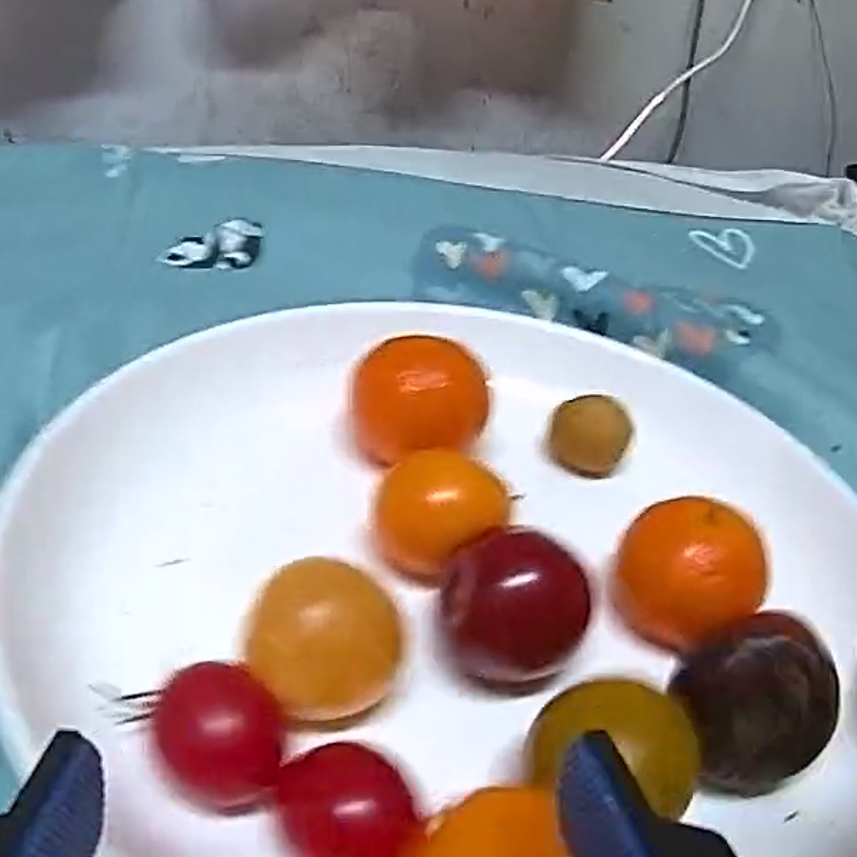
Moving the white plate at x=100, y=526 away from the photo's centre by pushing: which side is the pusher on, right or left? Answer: right
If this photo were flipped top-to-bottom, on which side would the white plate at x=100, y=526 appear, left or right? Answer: left
